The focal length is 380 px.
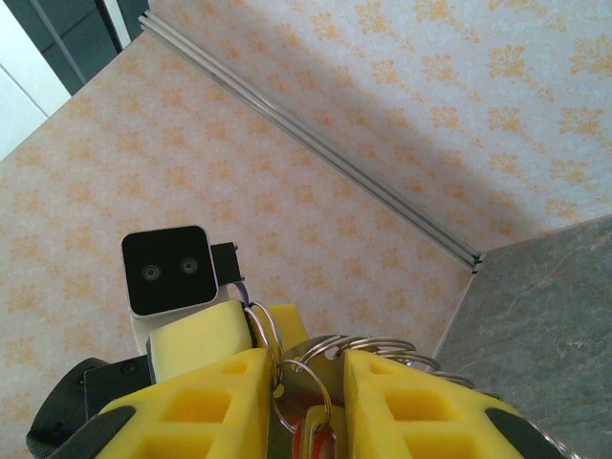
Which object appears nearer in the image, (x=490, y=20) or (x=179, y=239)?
(x=179, y=239)

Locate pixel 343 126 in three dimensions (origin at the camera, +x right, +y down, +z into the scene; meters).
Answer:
(0.071, -0.210, 0.789)

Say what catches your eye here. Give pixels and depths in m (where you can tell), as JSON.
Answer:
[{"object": "keyring", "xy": [335, 354]}, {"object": "key", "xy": [308, 442], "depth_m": 0.087}]

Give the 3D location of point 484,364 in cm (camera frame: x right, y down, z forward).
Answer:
(28.2, 22.4, 60.0)

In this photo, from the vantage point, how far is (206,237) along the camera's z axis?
196 mm

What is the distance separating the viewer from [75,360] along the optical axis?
2.236 feet

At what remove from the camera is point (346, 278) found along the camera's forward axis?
0.831 m

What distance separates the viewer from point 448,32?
0.491 m

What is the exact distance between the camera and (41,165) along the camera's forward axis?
2.446 feet

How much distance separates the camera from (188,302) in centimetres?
18.2

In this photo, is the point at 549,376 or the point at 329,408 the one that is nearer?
the point at 329,408

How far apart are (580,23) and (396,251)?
0.556m

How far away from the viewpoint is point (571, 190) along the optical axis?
1.902 ft

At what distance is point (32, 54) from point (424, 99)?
228.5 centimetres

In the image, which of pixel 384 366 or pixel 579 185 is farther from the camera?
pixel 579 185

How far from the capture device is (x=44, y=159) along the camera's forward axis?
2.458ft

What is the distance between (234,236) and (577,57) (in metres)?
0.635

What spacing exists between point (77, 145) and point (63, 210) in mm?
141
